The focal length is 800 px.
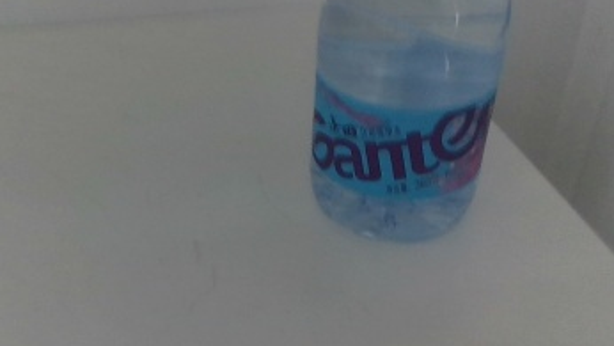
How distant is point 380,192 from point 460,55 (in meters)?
0.057

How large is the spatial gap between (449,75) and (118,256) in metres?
0.139

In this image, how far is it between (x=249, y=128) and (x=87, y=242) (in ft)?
0.363

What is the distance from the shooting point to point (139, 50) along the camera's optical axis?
454 millimetres

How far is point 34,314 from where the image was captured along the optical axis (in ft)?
0.898

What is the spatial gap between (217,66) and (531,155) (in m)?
0.294

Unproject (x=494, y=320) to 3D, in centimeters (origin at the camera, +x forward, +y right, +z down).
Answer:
(29.1, 6.6, 5.2)

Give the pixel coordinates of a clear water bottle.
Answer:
(405, 89)

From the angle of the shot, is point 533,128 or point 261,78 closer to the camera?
point 261,78

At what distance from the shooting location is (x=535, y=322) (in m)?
0.291

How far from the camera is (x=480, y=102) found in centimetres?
28.3

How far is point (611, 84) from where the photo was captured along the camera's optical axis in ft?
1.769

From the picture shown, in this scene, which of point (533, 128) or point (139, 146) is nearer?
point (139, 146)

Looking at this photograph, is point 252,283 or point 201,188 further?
point 201,188

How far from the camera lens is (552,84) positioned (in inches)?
23.61

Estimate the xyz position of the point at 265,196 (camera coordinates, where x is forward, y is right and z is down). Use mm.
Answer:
(344, -18, 10)

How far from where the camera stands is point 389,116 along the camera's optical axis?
0.914 feet

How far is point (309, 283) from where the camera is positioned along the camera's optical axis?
0.299 meters
